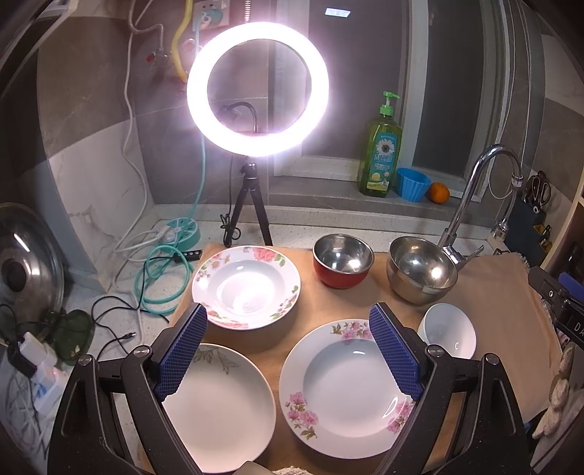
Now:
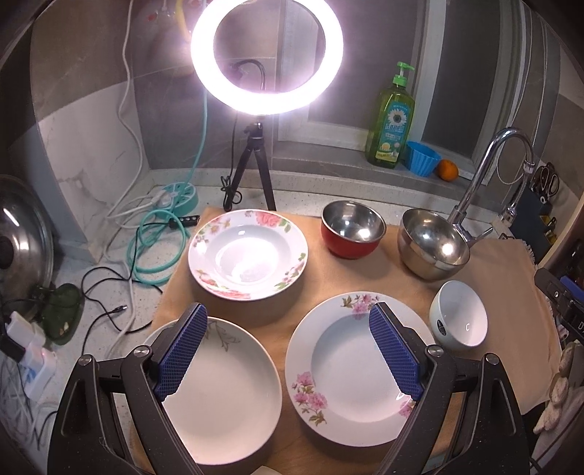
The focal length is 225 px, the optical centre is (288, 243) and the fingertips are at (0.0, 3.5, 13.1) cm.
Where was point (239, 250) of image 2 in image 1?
[238, 283]
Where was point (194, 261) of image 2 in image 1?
[197, 294]
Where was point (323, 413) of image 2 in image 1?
[313, 428]
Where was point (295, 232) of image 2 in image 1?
[289, 266]
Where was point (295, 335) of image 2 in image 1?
[288, 360]
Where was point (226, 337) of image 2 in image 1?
[226, 362]
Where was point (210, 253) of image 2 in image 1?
[212, 286]
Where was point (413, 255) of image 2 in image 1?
[401, 282]
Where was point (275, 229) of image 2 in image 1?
[270, 264]
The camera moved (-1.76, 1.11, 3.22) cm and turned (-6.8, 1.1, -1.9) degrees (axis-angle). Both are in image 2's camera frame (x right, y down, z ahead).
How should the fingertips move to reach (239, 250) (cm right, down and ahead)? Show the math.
Match in image 1: (238, 283)
Lens distortion: small
Without the rotation = (238, 283) rotated by (6.8, -1.1, 1.9) degrees = (233, 254)
Disparity in x = 233 - 239 = -6 px, too small to triangulate
Depth by eye ~ 35.2 cm
Right of the camera = (x - centre x) * depth / focal length = (239 - 288) * 35.2 / 225 = -7.7 cm
Down from the camera = (y - centre y) * depth / focal length = (250 - 243) * 35.2 / 225 = 1.1 cm
From the fingertips = (right, down, depth) - fingertips = (-7.7, 1.1, 35.2) - (0.0, 3.5, 13.1) = (-7.7, -2.4, 22.1) cm
Between the fingers? no
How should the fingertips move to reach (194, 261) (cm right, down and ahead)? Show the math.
Match in image 1: (197, 294)
Lens distortion: small
Without the rotation = (197, 294) rotated by (6.8, -1.1, 1.9) degrees = (193, 264)
Disparity in y = 264 - 261 = 3 px, too small to triangulate
Depth by eye ~ 30.2 cm
Right of the camera ~ -13.4 cm
Down from the camera ~ 2.6 cm
From the fingertips = (right, down, depth) - fingertips = (-13.4, 2.6, 30.2) - (0.0, 3.5, 13.1) = (-13.4, -0.9, 17.1) cm
Between the fingers? no
